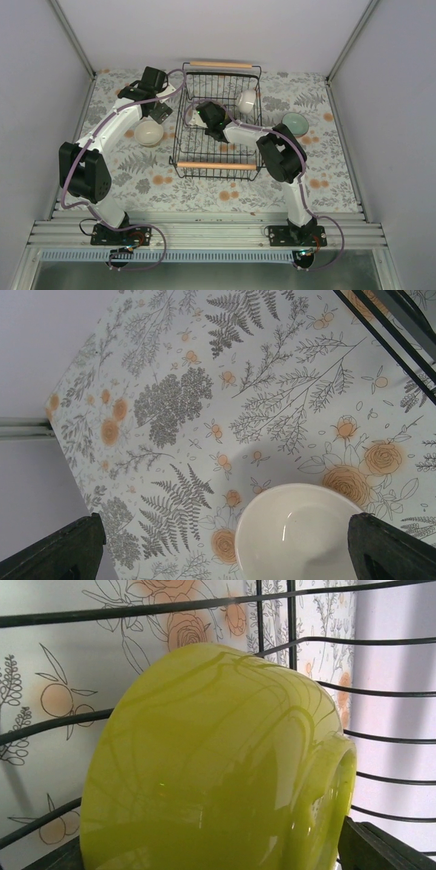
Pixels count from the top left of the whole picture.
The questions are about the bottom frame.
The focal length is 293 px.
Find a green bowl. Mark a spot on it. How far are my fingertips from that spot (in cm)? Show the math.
Where the fingertips would meet: pixel (220, 848), depth ≈ 9.5 cm
Green bowl: pixel (211, 776), depth ≈ 7.0 cm
Ahead = object depth - fingertip depth = 7.0 - 9.5 = -2.5 cm
Right of the fingertips ≈ -0.3 cm
Down from the fingertips ≈ -2.6 cm
Straight-line distance = √(ahead² + right² + down²) = √((-2.5)² + (-0.3)² + (-2.6)²) = 3.6 cm
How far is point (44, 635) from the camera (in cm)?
9.3
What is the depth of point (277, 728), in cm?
7.7
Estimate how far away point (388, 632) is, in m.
0.302
